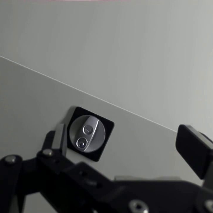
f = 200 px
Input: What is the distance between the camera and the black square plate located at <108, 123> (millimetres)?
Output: About 432 millimetres.
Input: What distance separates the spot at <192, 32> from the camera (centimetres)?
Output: It's roughly 49.9 centimetres from the lens.
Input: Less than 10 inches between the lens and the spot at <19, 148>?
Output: no
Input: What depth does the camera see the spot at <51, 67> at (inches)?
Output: Somewhere near 19.3 inches.
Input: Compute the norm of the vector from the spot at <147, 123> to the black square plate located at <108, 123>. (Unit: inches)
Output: About 3.2 inches.
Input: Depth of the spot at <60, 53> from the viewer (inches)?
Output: Estimated at 19.5 inches.
